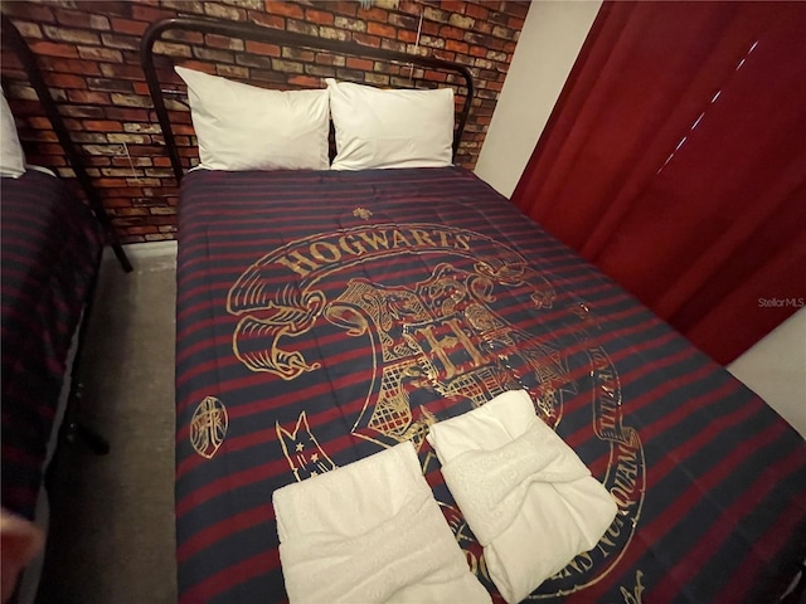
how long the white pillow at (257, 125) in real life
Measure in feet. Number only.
2.0
